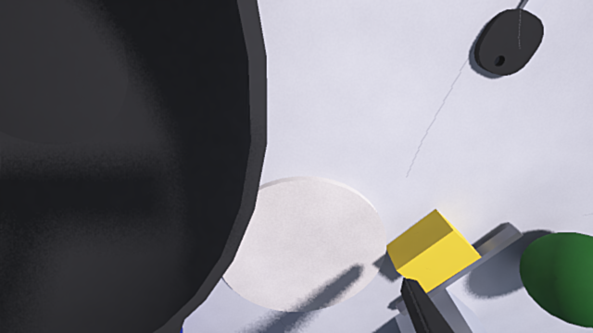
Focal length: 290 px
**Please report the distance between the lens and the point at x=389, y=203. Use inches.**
~5.6 in

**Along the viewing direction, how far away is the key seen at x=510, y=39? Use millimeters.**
~107 mm

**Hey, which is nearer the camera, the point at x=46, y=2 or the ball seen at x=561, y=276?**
the point at x=46, y=2

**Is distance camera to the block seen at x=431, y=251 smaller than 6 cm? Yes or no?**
no

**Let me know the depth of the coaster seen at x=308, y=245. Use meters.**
~0.145 m

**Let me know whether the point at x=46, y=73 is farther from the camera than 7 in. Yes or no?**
no

